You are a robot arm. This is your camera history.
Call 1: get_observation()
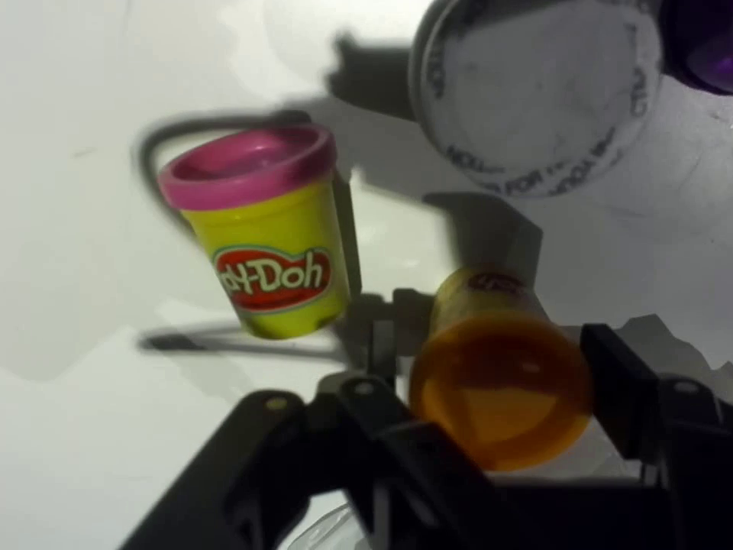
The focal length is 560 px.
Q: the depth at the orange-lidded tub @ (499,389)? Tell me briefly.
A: The orange-lidded tub @ (499,389) sits 15.2 centimeters from the camera.
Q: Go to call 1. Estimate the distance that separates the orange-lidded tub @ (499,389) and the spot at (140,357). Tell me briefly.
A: The orange-lidded tub @ (499,389) and the spot at (140,357) sit about 15.0 centimeters from each other.
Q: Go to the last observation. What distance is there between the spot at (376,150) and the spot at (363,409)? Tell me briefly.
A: The spot at (363,409) lies at a distance from the spot at (376,150) of about 9.9 centimeters.
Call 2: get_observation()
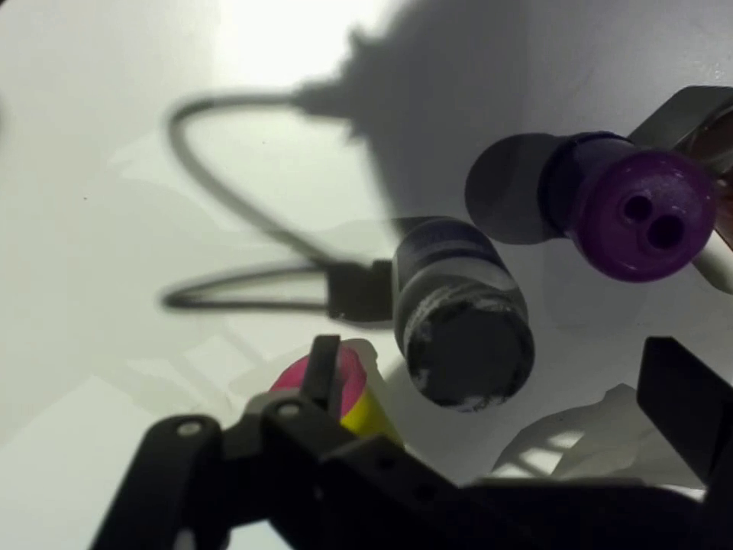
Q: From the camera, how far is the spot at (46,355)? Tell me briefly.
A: From the lens, the spot at (46,355) is about 27.1 centimeters away.
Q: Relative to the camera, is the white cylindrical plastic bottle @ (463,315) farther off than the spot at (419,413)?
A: No
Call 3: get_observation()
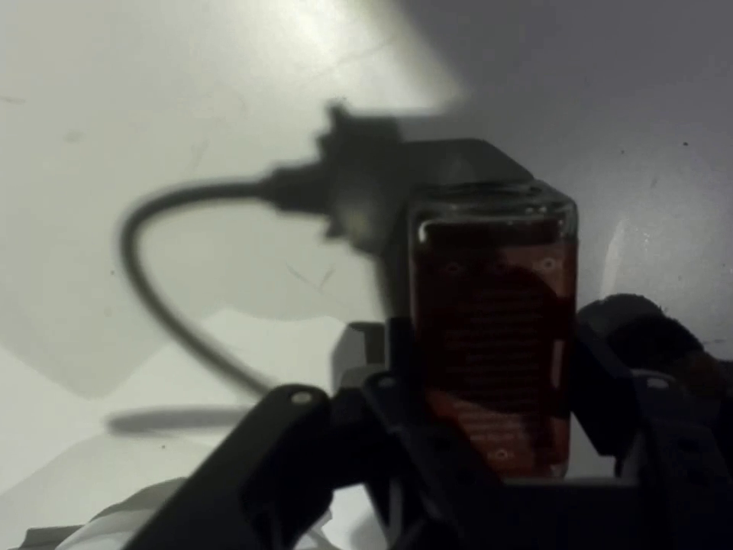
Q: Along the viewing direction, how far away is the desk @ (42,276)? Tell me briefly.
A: The depth of the desk @ (42,276) is 19.7 centimeters.
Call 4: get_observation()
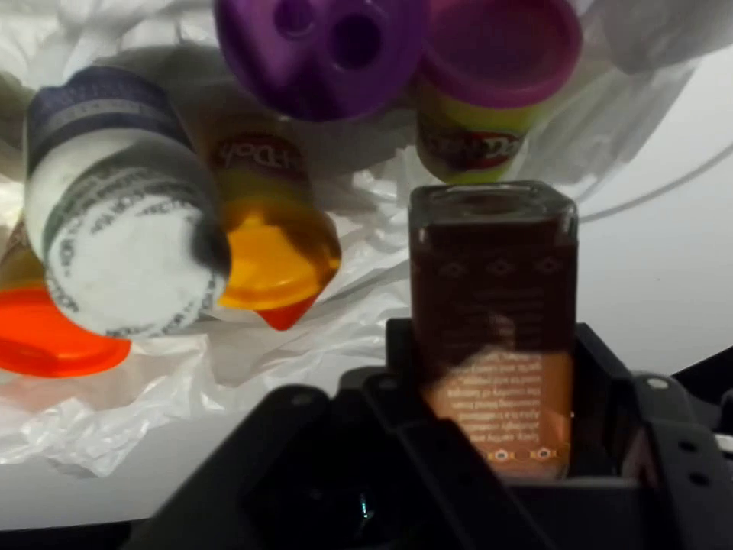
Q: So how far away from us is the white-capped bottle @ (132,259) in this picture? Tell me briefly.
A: From the lens, the white-capped bottle @ (132,259) is about 13.1 centimeters away.
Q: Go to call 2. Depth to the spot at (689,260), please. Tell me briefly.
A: From where the picture was taken, the spot at (689,260) is about 18.4 centimeters away.
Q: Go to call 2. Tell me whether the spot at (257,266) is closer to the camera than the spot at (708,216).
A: No
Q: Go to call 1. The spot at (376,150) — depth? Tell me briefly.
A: The spot at (376,150) appears at a camera distance of 18.6 centimeters.
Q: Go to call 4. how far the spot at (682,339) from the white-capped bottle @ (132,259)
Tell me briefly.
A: The distance of the spot at (682,339) from the white-capped bottle @ (132,259) is about 48.0 centimeters.
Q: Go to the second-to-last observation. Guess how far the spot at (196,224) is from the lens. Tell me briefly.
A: The spot at (196,224) appears at a camera distance of 18.6 centimeters.
